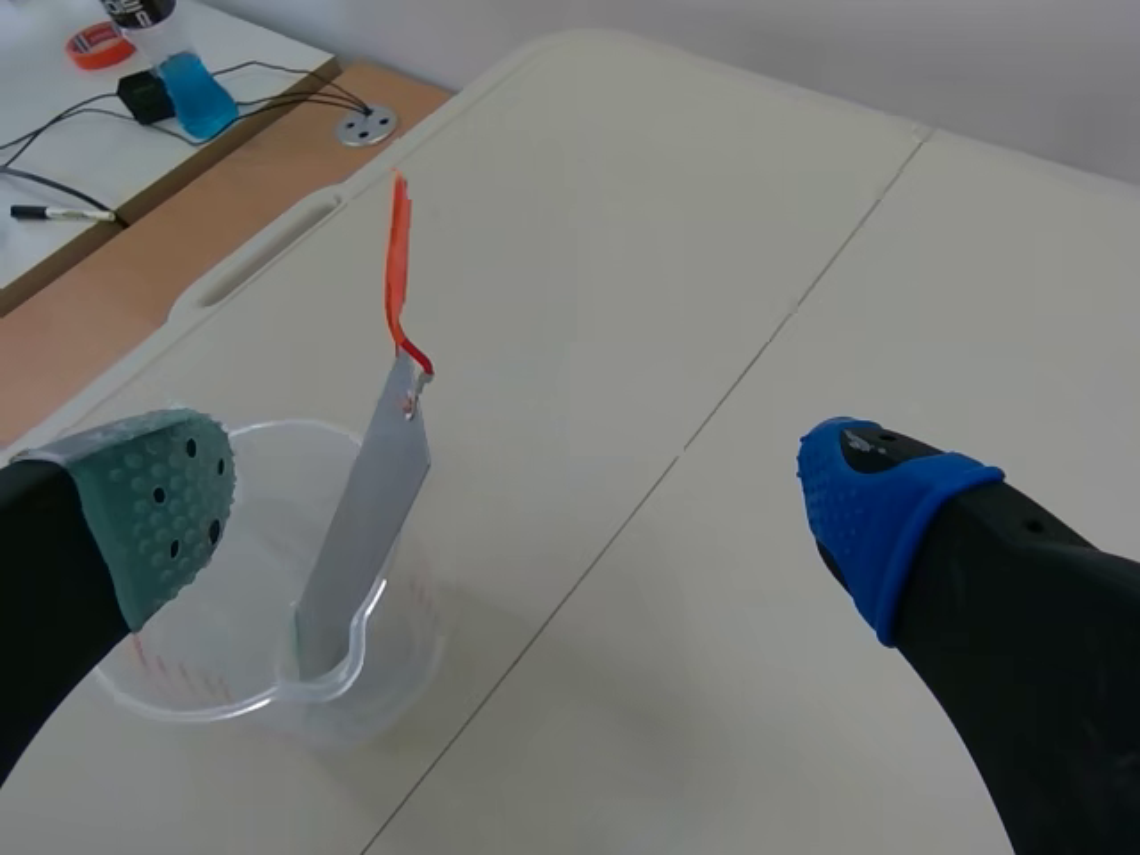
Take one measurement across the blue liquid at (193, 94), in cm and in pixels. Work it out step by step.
Real size ≈ 6.0 cm
Edge pixels: (174, 109), (214, 79)
Size in pixels = √((214 − 174)² + (109 − 79)²) = 50 px
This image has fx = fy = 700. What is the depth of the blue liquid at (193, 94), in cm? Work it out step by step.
Distance = focal length × real size / size in pixels = 700 × 6.0 / 50 = 84.0 cm
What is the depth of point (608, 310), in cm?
34.3
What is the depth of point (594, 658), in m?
0.256
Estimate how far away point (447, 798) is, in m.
0.237
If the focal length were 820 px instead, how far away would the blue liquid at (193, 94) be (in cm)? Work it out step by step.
Distance = focal length × real size / size in pixels = 820 × 6.0 / 50 = 98.4 cm
